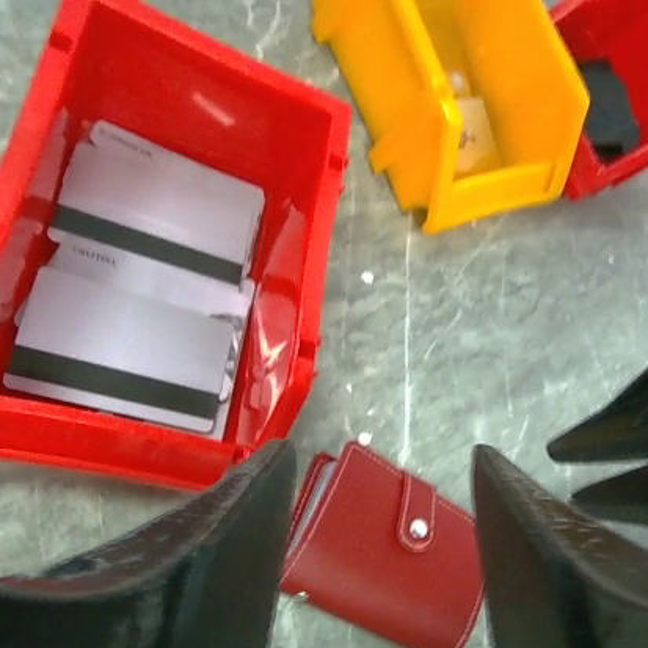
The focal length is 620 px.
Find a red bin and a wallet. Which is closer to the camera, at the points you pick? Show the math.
Red bin: at (123, 63), depth ~ 25.5 cm
Wallet: at (383, 556), depth ~ 29.9 cm
Compare the depths: 25.5 < 29.9
Closer: red bin
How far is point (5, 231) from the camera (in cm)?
20.0
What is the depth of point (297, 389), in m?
0.235
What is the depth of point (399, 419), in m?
0.347
